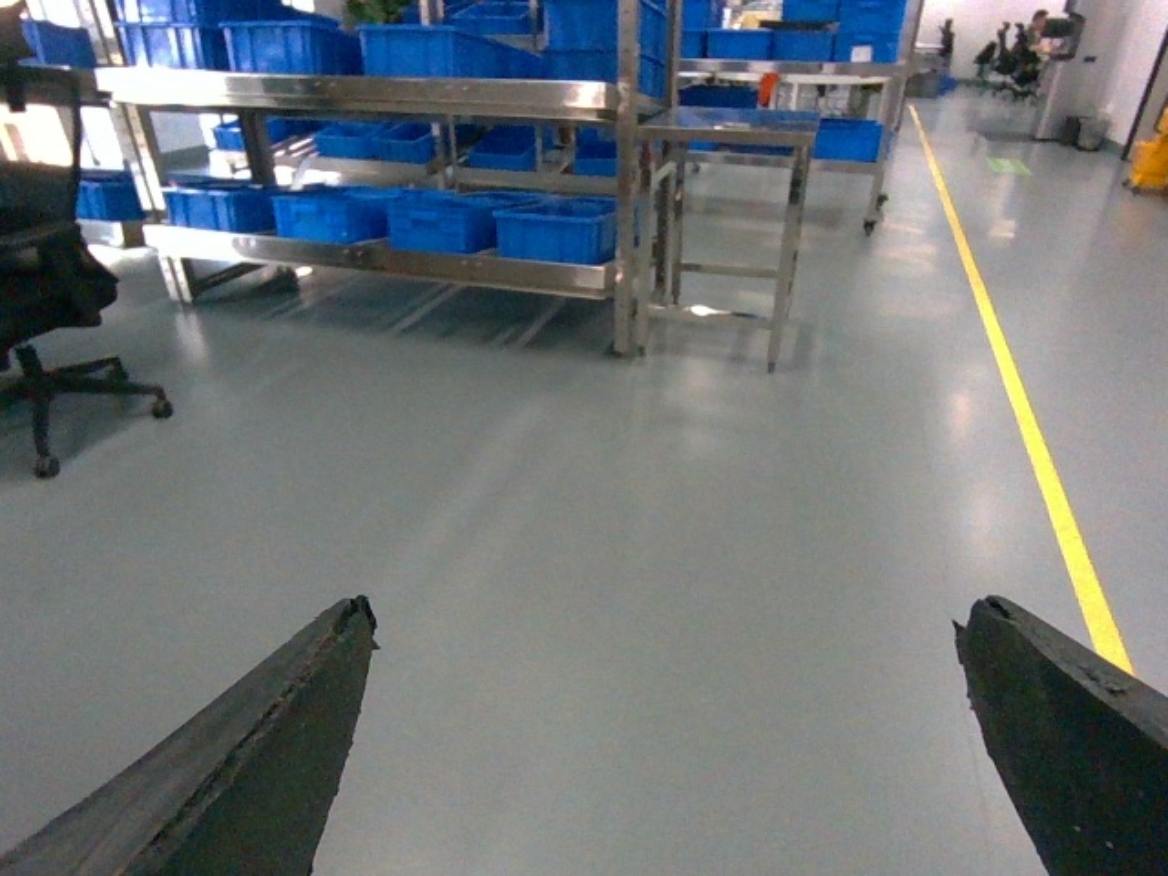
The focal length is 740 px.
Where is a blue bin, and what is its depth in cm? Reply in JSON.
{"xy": [188, 46], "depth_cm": 243.0}
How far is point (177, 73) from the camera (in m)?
2.447
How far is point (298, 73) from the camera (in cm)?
235.1
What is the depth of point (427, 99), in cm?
224.6
